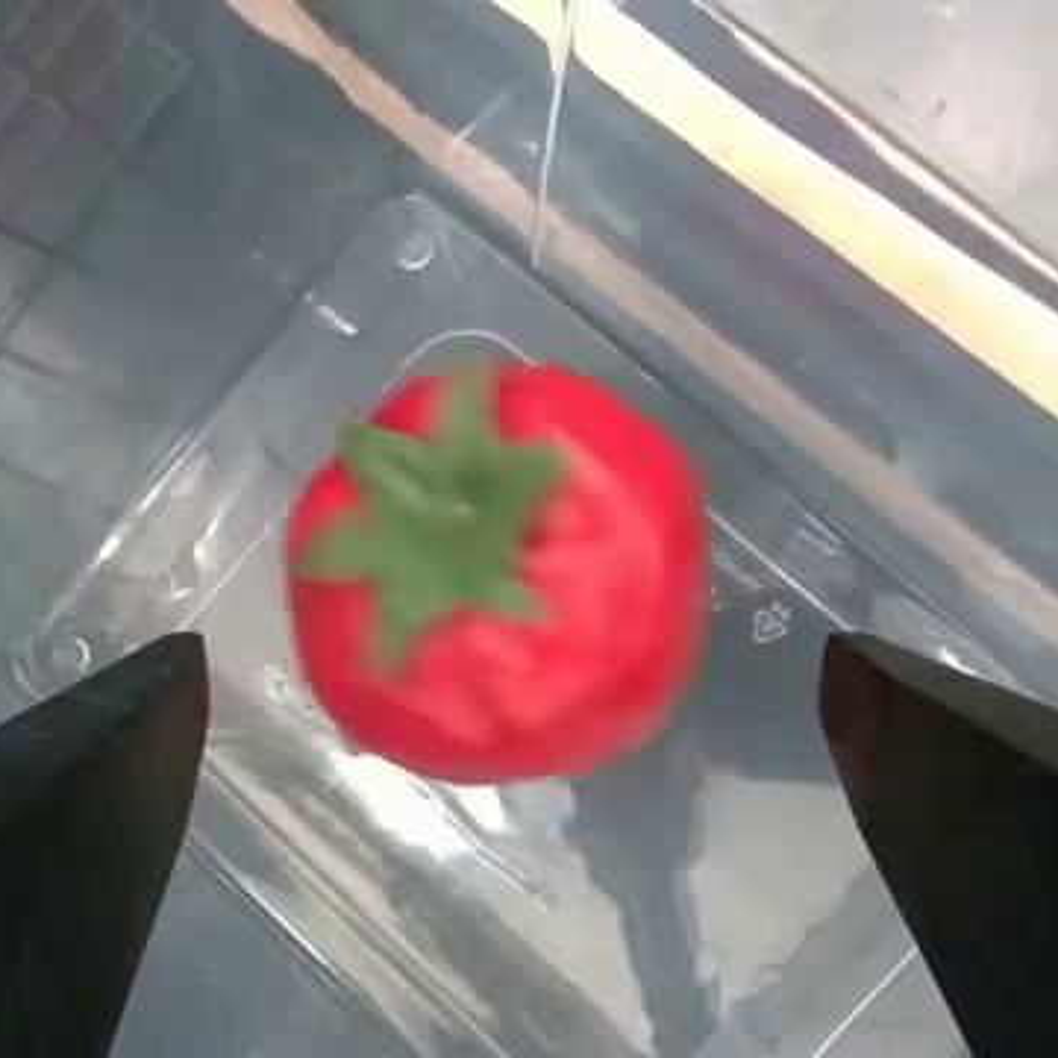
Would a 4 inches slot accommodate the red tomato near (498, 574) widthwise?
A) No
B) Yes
B
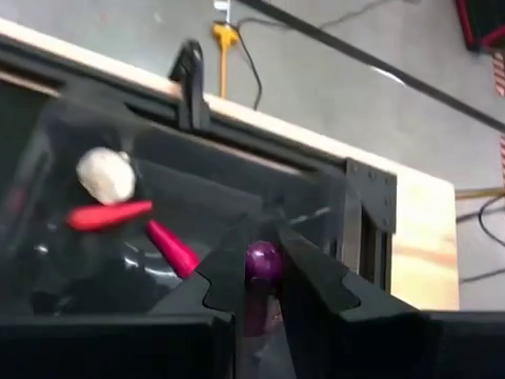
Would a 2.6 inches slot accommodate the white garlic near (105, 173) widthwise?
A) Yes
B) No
A
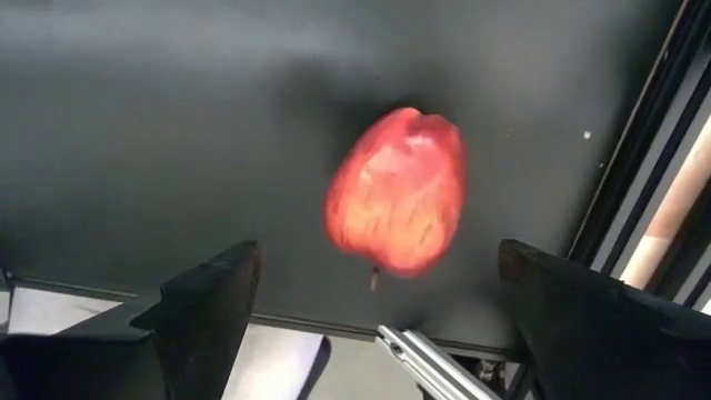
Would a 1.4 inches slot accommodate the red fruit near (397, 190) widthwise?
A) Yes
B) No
B
